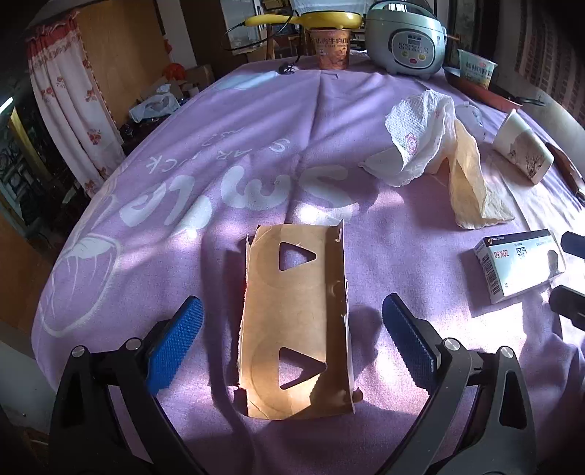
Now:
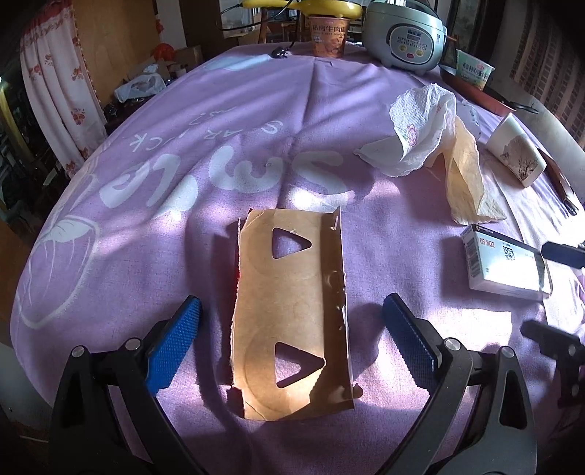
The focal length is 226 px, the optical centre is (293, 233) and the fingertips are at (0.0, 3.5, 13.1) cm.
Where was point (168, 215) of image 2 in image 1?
[184, 233]
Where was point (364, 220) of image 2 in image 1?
[368, 230]
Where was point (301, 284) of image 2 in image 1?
[305, 294]
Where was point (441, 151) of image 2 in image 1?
[445, 156]
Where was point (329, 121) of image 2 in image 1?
[334, 135]
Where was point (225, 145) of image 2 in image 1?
[235, 165]
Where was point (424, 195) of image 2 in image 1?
[428, 202]
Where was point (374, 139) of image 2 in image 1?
[378, 150]
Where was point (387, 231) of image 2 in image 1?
[390, 240]
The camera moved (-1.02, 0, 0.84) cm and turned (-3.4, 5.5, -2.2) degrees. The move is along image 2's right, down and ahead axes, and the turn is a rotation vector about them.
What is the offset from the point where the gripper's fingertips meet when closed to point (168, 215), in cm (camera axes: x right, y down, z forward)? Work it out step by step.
In image 1: (184, 233)
Lens distortion: too large to triangulate
Estimated depth ≈ 14.4 cm
Right of the camera ≈ -9.0 cm
Down from the camera ≈ -1.3 cm
From the fingertips = (right, down, depth) - fingertips = (-9.0, -1.3, 14.4) - (0.0, 3.5, 13.1) = (-9.0, -4.8, 1.3) cm
Would the fingertips close on that exact spot? no
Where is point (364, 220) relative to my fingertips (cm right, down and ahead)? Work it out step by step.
In image 1: (368, 230)
Lens distortion: small
Without the rotation = (368, 230) rotated by (3.4, -5.5, 2.2) degrees = (345, 219)
Shift in x = 345 - 364 = -19 px
Pixels from centre = 345 - 293 = 52 px
Depth = (focal length · move right - pixels from centre · move ahead) / shift = (226 · (-1.02) - 52 · 0.84) / (-19) = (-230.52 - 43.68) / (-19) = -274.2 / (-19) = 14.4 cm
Right of the camera ≈ 4.7 cm
Down from the camera ≈ -0.9 cm
From the fingertips = (right, down, depth) - fingertips = (4.7, -0.9, 14.4) - (0.0, 3.5, 13.1) = (4.7, -4.4, 1.3) cm
Would the fingertips close on that exact spot? no
